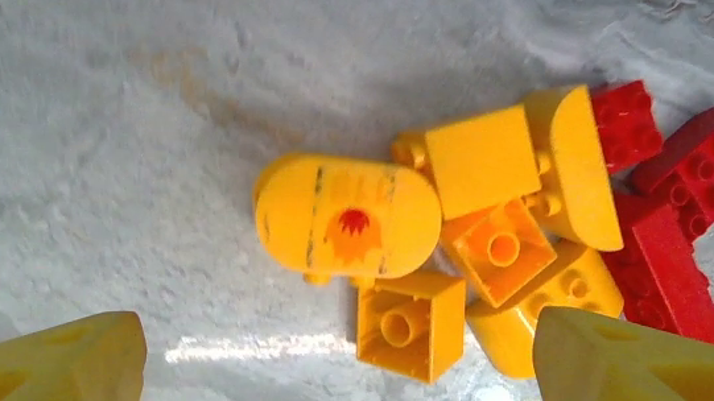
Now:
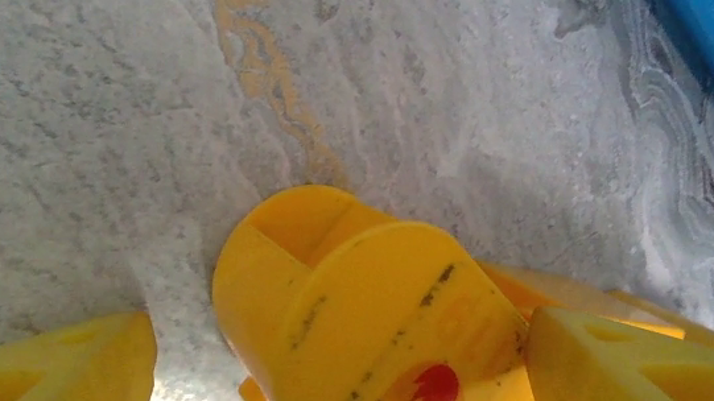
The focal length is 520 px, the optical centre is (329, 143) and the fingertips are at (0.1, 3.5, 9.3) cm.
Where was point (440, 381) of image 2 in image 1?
[352, 216]
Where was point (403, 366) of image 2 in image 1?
[326, 220]
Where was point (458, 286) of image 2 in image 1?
[330, 173]
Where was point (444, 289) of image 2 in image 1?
[323, 179]
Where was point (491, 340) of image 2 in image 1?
[370, 184]
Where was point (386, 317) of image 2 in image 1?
[301, 206]
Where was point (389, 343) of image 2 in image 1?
[312, 215]
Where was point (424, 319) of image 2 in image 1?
[322, 197]
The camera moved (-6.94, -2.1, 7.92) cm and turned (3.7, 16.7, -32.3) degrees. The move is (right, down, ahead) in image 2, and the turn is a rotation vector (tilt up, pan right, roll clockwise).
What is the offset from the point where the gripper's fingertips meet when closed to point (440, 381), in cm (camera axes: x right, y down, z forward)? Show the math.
In image 1: (352, 216)
Lens distortion: small
Without the rotation = (352, 216) rotated by (-3.7, -16.7, 32.3) degrees = (150, 210)
Disparity in x = 150 − 440 = -290 px
Pixels from centre = 150 − 329 = -179 px
Depth = (focal length × move right − pixels from centre × move ahead) ÷ disparity = (520 × (-6.94) − (-179) × 7.92) ÷ (-290) = (-3608.8 − (-1417.68)) ÷ (-290) = -2191.12 ÷ (-290) = 7.6 cm
Right of the camera = (x − centre x) × depth ÷ focal length = (440 − 329) × 7.6 ÷ 520 = 1.6 cm
Down from the camera = (y − centre y) × depth ÷ focal length = (381 − 143) × 7.6 ÷ 520 = 3.5 cm
Offset = (right, down, depth) − fingertips = (1.6, 3.5, 7.6) − (0.1, 3.5, 9.3) = (1.5, 0.0, -1.7) cm
Between the fingers? yes
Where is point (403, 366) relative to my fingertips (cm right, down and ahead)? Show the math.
In image 1: (326, 220)
Lens distortion: small
Without the rotation = (326, 220) rotated by (-3.7, -16.7, 32.3) degrees = (123, 200)
Disparity in x = 123 − 403 = -280 px
Pixels from centre = 123 − 329 = -206 px
Depth = (focal length × move right − pixels from centre × move ahead) ÷ disparity = (520 × (-6.94) − (-206) × 7.92) ÷ (-280) = (-3608.8 − (-1631.52)) ÷ (-280) = -1977.28 ÷ (-280) = 7.1 cm
Right of the camera = (x − centre x) × depth ÷ focal length = (403 − 329) × 7.1 ÷ 520 = 1.0 cm
Down from the camera = (y − centre y) × depth ÷ focal length = (366 − 143) × 7.1 ÷ 520 = 3.0 cm
Offset = (right, down, depth) − fingertips = (1.0, 3.0, 7.1) − (0.1, 3.5, 9.3) = (0.9, -0.5, -2.2) cm
Between the fingers? maybe
